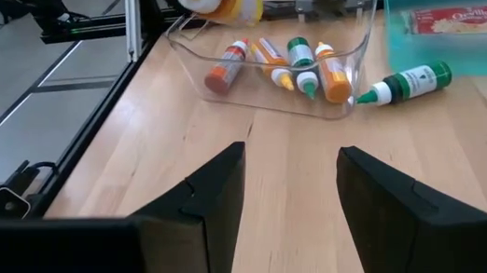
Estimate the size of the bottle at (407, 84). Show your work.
Physical span ≈ 11.8 cm
Edges: (357, 100), (449, 71)
Span in the image = √((449 - 357)² + (100 - 71)²) = 96 px
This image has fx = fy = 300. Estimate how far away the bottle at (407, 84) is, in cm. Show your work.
Distance from the camera = focal length · physical span / span in the image = 300 · 11.8 / 96 = 36.9 cm
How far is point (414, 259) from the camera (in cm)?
6.1
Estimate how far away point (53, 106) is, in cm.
197.5
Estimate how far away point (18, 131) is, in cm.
183.7
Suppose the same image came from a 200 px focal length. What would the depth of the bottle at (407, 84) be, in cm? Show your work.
Distance from the camera = focal length · physical span / span in the image = 200 · 11.8 / 96 = 24.6 cm
